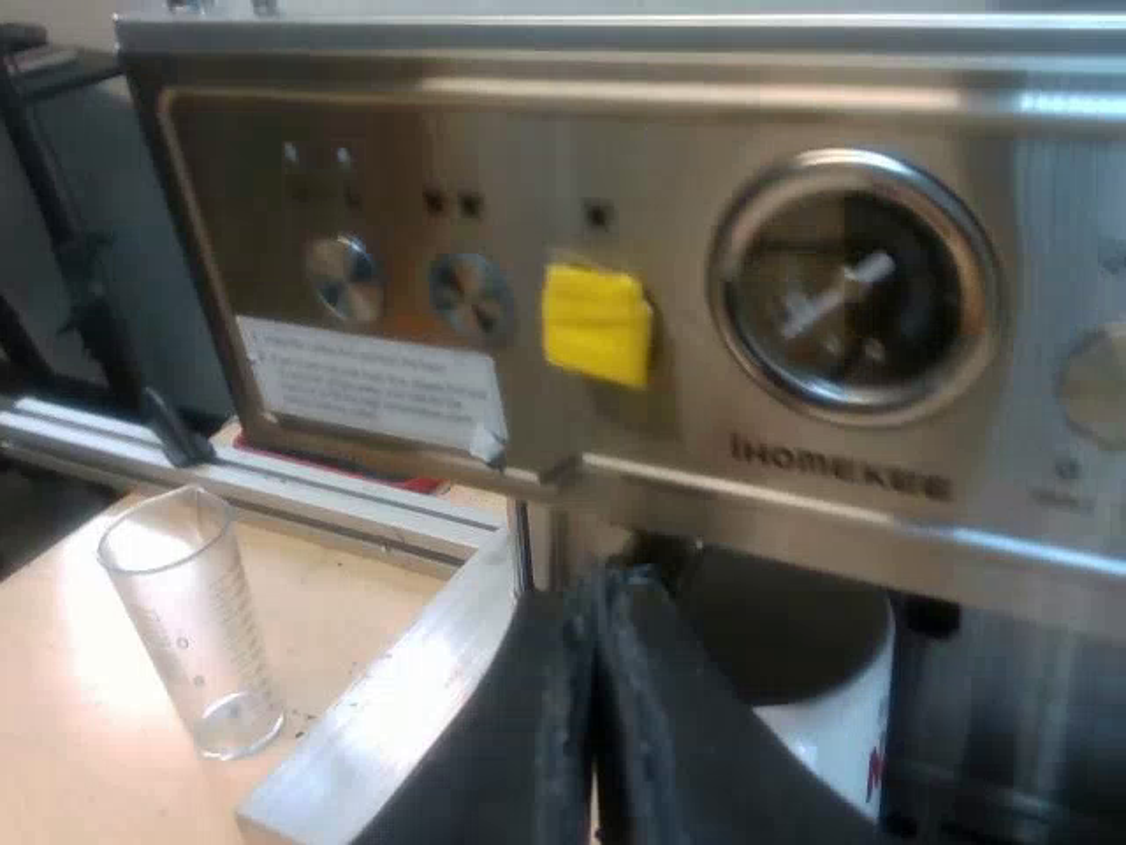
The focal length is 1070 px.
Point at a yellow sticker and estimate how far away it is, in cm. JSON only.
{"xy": [593, 323], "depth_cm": 19.1}
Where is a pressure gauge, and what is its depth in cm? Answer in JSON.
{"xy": [854, 293], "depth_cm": 17.0}
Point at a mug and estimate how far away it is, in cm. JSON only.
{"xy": [845, 740], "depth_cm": 28.3}
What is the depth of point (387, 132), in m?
0.196
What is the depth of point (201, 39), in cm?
20.6
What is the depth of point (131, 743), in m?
0.485
